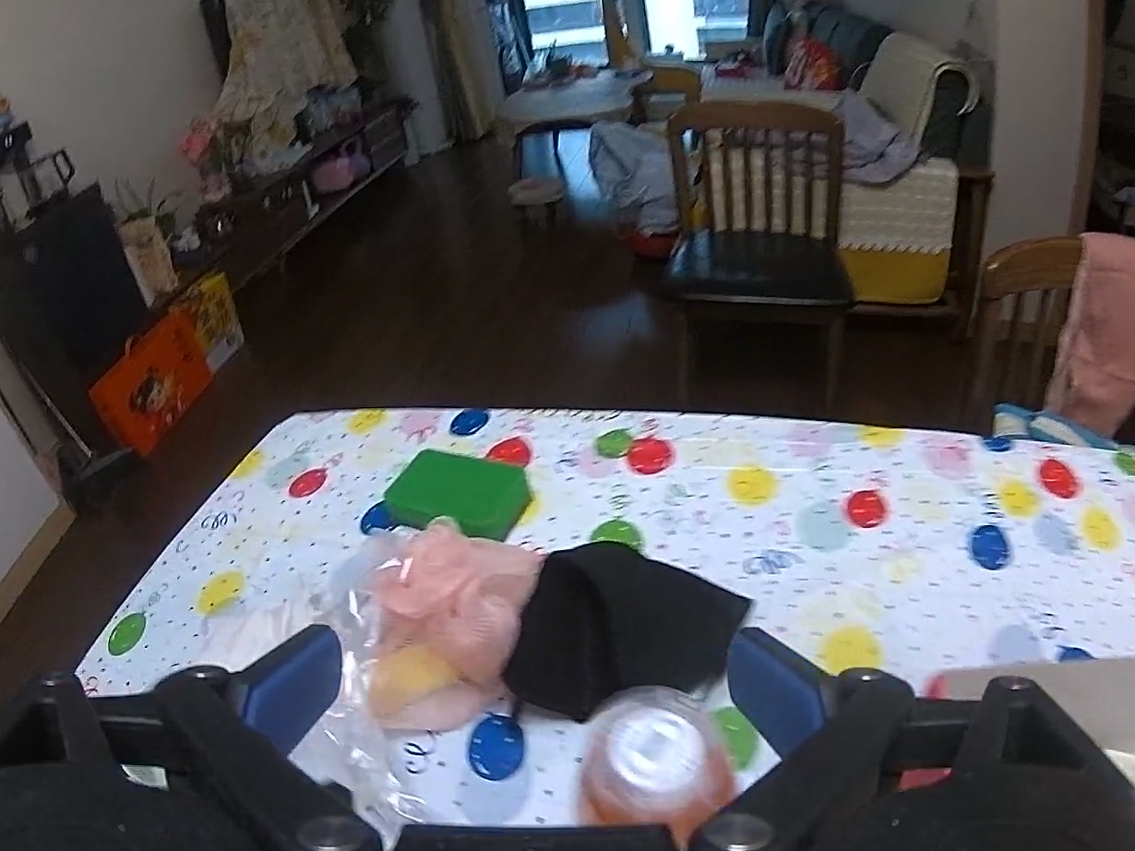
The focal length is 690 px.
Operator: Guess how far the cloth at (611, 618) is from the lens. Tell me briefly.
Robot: I'd estimate 422 mm.
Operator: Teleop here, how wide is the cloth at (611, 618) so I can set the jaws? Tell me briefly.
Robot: Looks like 127 mm.
